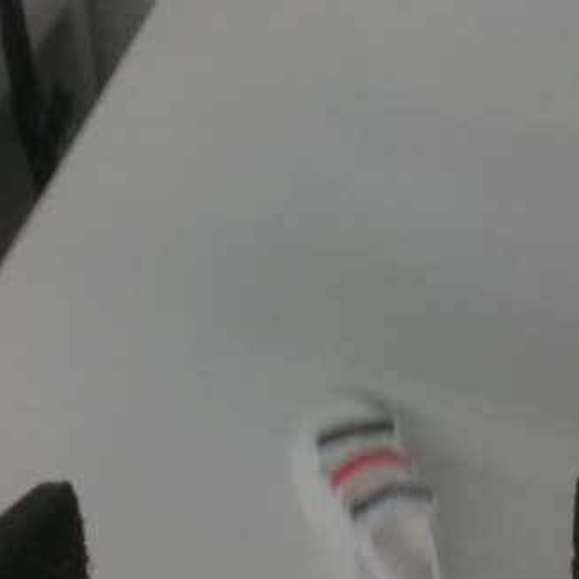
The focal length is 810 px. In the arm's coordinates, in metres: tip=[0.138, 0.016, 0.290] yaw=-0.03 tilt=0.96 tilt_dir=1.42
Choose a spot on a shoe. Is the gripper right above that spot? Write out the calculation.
Shoe: pixel (375, 510)
Where the gripper would land: below the image
Offset right in the image ≈ 0.055 m
Offset up in the image ≈ 0.082 m
Image right, in the arm's axes = (cos(yaw), sin(yaw)) = (cos(-0.03), sin(-0.03)) = (1.000, -0.030)
Image up, in the arm's axes = (-sin(yaw), cos(yaw)) = (0.030, 1.000)
Move = offset right × image right + offset up × image up = 0.055 × (1.000, -0.030) + 0.082 × (0.030, 1.000) = (0.057, 0.080) m
New position = tip + move = (0.138, 0.016) + (0.057, 0.080) = (0.195, 0.096) m
Length of the move = √(0.057² + 0.080²) = 0.098 m
Lined up (within 0.02 m)? 0.098 ≥ 0.02, so no
